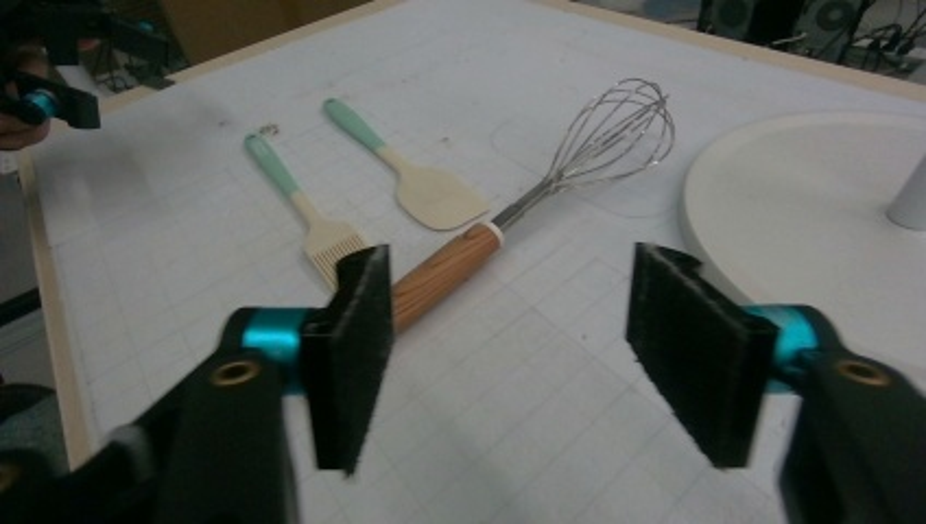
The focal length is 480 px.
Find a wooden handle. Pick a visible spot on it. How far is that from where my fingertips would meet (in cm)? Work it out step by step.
Where the fingertips would meet: pixel (501, 288), depth ≈ 11.2 cm
Wooden handle: pixel (437, 276), depth ≈ 23.1 cm
Ahead = object depth - fingertip depth = 23.1 - 11.2 = 11.9 cm
Right of the fingertips ≈ -2.1 cm
Down from the fingertips ≈ 0.1 cm
Total distance = √(ahead² + right² + down²) = √(11.9² + (-2.1)² + 0.1²) = 12.1 cm
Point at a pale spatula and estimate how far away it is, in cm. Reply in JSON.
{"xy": [333, 239], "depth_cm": 27.7}
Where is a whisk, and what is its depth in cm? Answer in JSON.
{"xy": [619, 138], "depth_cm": 32.7}
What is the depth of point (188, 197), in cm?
33.9
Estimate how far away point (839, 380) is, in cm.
6.1
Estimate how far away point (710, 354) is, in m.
0.077
